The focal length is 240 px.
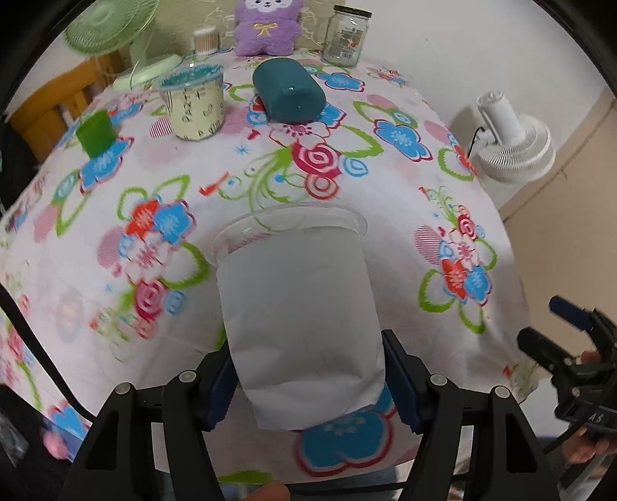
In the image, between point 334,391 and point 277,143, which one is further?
point 277,143

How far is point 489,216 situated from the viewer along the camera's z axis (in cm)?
22.5

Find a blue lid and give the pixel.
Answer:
(186, 76)

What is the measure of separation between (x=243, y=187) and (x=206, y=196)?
0.031 meters

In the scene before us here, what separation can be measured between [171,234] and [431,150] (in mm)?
311

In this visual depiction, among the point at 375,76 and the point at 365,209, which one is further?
the point at 375,76

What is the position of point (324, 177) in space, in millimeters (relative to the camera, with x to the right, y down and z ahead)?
(12, -81, 200)

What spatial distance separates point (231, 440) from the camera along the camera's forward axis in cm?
11.2

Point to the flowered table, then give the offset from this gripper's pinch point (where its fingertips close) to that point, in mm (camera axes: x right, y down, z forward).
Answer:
(385, 192), offset (69, -106, 74)

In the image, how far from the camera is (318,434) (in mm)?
121

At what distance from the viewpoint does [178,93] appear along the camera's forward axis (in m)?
0.142

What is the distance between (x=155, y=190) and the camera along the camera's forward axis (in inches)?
6.79

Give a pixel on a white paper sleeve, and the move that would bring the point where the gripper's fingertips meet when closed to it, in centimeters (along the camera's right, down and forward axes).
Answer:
[301,315], offset (-0.3, -1.8, -4.6)

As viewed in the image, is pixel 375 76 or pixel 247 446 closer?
pixel 247 446

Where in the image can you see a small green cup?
(96,130)

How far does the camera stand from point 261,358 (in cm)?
8.3

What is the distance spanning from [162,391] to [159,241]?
131 millimetres

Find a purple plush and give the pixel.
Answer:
[265, 26]

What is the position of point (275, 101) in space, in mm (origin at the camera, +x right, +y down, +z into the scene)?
(-36, -167, 192)

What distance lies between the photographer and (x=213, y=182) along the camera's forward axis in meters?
0.183

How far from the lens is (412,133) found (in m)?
0.262

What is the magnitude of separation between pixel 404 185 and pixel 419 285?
0.105 meters

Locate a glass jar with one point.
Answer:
(346,36)
